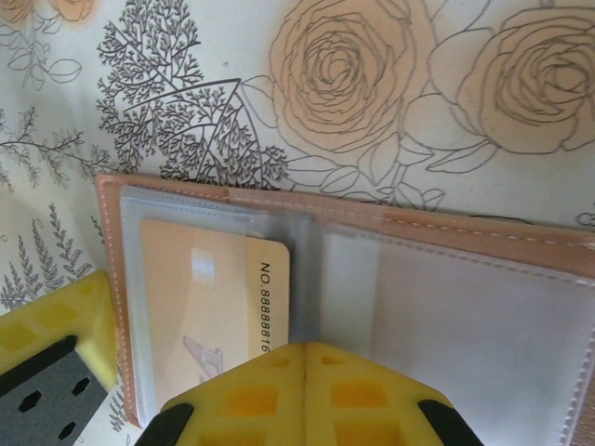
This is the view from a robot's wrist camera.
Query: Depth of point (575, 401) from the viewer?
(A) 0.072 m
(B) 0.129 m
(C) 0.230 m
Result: (A)
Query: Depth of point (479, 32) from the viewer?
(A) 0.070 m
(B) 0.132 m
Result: (A)
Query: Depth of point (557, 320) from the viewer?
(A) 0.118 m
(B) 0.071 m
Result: (B)
